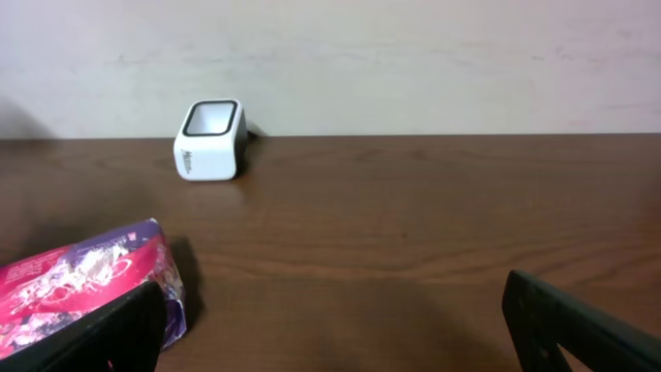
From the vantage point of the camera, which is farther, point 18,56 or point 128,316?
point 18,56

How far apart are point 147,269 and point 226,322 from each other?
7.9 centimetres

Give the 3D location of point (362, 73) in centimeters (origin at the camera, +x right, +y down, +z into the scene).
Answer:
(5.7, -18.4, 55.8)

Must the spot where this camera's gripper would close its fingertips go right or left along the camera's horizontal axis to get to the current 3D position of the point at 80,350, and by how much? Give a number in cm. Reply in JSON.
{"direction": "left", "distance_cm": 4.7}

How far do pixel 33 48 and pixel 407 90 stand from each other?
65.7cm

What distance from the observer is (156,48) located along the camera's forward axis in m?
0.57

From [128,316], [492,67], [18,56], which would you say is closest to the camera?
[128,316]

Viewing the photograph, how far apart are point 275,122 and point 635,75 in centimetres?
59.1

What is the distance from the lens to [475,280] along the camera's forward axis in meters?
0.31

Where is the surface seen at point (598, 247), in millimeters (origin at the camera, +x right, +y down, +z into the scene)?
(275, 64, 336)

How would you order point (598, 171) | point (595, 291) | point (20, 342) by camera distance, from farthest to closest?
point (598, 171), point (595, 291), point (20, 342)

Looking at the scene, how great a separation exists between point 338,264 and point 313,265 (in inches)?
0.98

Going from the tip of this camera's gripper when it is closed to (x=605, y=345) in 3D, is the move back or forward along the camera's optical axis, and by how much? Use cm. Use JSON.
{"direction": "back", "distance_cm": 3.2}

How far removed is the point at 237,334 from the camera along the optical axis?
0.896 ft

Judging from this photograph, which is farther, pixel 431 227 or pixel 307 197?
pixel 307 197

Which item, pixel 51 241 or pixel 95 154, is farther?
pixel 95 154

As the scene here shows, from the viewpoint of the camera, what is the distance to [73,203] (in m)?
0.46

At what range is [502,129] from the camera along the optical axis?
58.6cm

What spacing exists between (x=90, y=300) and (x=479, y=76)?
57.9 centimetres

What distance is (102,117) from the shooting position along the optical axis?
642 mm

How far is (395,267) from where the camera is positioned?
329 mm

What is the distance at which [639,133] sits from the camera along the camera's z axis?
1.840 ft

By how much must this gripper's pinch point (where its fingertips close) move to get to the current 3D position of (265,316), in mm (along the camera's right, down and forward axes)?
(-53, 78, 192)

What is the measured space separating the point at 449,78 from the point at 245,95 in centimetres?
35.0

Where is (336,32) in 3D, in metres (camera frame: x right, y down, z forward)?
(0.014, -0.240, 0.528)

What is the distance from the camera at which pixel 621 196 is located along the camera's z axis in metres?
0.41

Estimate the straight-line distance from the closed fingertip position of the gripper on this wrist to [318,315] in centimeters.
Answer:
20.5
